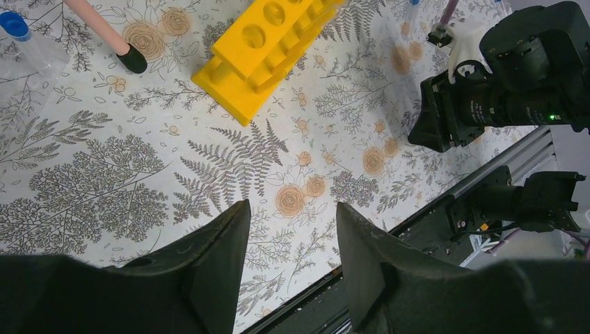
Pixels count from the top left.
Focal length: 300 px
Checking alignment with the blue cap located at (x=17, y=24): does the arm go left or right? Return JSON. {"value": "left"}
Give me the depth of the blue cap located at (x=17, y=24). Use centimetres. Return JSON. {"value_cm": 19.2}
